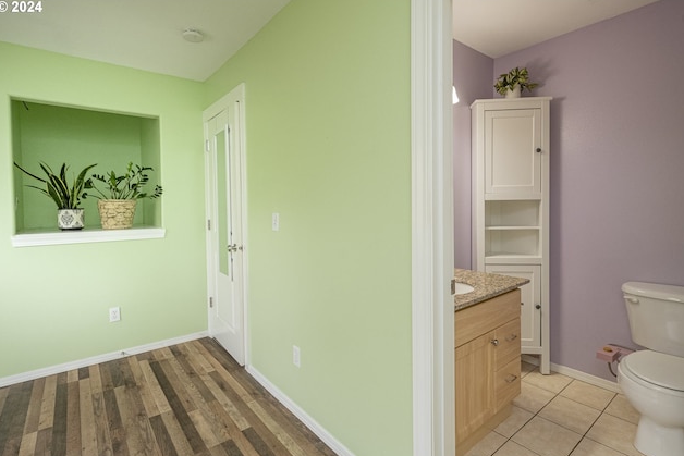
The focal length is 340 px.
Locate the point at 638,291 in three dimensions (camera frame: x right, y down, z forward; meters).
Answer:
(1.79, 0.38, 2.06)

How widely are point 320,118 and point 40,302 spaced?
8.25 ft

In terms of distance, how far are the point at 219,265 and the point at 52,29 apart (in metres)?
1.95

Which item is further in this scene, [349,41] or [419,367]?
[349,41]

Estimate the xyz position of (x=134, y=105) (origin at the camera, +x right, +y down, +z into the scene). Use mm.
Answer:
(-1710, -1014, 2835)

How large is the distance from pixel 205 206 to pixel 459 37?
255 centimetres

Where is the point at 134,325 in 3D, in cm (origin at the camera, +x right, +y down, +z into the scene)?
(-176, 83, 291)

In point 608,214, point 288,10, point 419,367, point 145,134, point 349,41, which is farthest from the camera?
point 145,134

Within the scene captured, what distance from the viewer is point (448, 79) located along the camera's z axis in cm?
123

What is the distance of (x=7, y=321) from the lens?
242 cm

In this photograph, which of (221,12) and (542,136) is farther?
(542,136)

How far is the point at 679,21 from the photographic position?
2.01 metres

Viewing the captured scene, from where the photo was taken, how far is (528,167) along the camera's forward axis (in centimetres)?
253

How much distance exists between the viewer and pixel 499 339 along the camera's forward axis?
181cm

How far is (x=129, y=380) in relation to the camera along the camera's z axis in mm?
2462

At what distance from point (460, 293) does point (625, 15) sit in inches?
82.9

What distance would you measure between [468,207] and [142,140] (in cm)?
318

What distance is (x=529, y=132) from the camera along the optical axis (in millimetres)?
2510

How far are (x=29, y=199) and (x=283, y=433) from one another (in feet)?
9.49

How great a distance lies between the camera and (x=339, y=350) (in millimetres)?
1682

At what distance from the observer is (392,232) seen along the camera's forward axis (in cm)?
137

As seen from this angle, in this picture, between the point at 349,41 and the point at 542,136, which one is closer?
the point at 349,41

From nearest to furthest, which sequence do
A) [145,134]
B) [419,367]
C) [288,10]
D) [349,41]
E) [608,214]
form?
[419,367] → [349,41] → [288,10] → [608,214] → [145,134]
